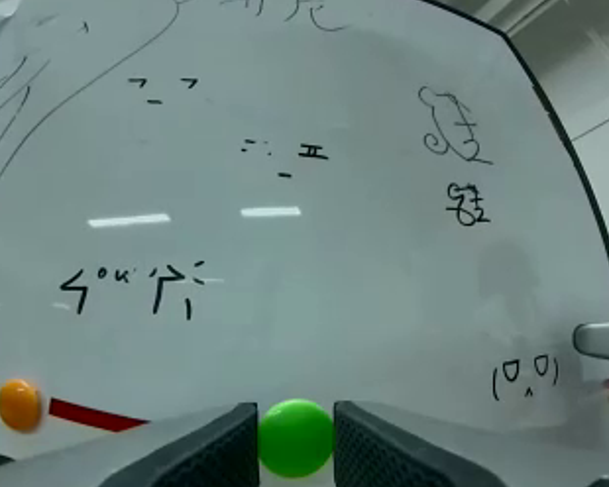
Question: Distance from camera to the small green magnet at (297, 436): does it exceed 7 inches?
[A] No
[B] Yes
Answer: [A] No

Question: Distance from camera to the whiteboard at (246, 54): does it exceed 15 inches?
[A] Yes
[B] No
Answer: [B] No

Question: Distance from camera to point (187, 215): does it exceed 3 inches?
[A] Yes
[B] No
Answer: [A] Yes

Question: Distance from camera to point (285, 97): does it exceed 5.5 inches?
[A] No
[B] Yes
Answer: [B] Yes

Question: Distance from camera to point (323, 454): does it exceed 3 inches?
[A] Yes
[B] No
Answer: [A] Yes

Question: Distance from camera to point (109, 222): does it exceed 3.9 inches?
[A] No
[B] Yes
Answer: [B] Yes

